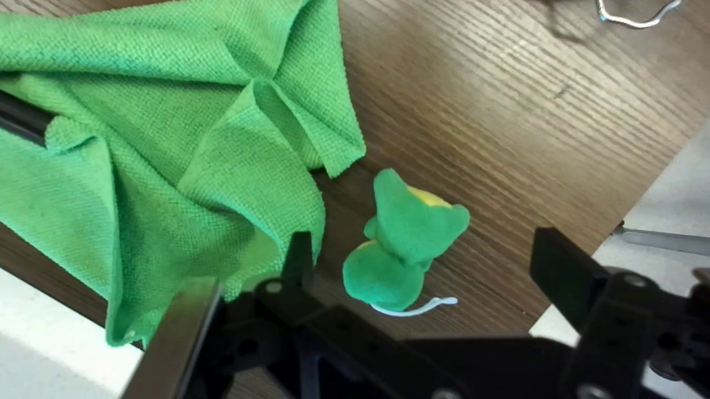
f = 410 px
Operator: For this image, determine the depth of the bright green cloth @ x=166, y=165.
Robot: 8.7in
Operator: depth from camera for the green plush toy @ x=413, y=230
Robot: 8.0in
Operator: Where along the depth axis is the black rod @ x=25, y=119, counting from the camera?
Robot: 7.7in
Operator: What's the camera's distance to the spot at x=160, y=360?
Robot: 3.4in
Operator: Determine whether the spot at x=178, y=101 is located at a distance greater than 6in from the camera.
Robot: yes
Operator: depth of the spot at x=168, y=153
Robot: 8.6in
Operator: Guess how far the spot at x=20, y=110 is from the lens.
Robot: 7.7in
